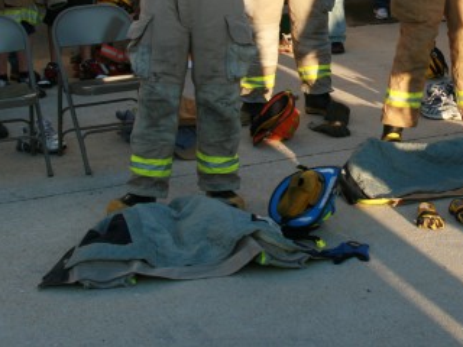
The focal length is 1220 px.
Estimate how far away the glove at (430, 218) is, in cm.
588.7
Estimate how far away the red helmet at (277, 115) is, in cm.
734.4
